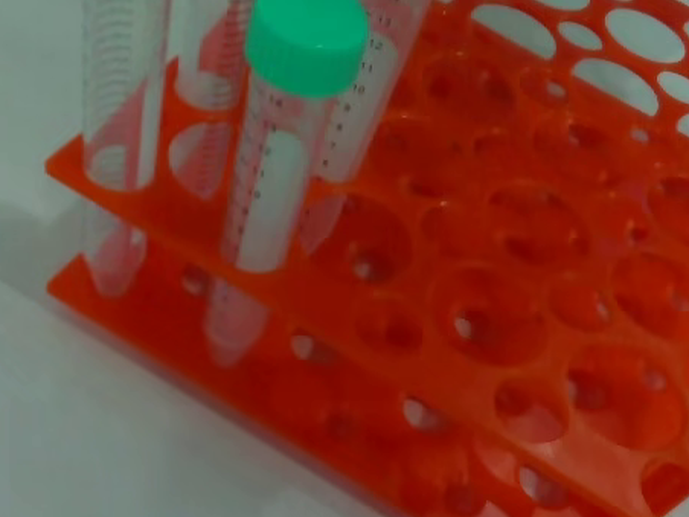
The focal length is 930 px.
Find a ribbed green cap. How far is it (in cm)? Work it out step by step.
Position in the image: (307, 28)
Edge pixels: (252, 19), (363, 51)
Apparent size = sqrt((363 - 252)^2 + (51 - 19)^2) = 116 px
Physical size ≈ 1.8 cm
Depth = focal length * physical size / apparent size = 930 * 1.8 / 116 = 14.4 cm
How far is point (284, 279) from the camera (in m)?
0.20
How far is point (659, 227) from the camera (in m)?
0.24
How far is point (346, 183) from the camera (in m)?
0.21
